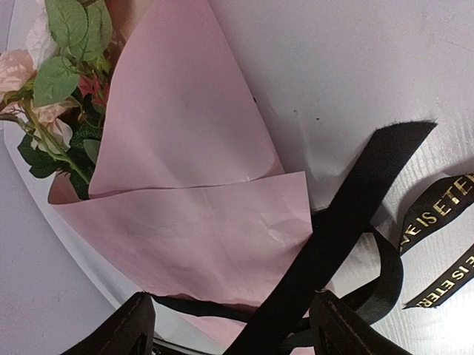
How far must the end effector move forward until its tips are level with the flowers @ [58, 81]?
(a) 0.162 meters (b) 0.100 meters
b
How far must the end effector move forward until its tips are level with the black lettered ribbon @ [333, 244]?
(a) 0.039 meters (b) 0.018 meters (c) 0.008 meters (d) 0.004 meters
a
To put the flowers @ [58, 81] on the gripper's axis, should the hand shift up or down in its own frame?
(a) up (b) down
a
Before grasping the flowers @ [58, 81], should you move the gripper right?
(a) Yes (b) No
b
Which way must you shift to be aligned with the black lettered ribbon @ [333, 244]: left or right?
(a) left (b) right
b
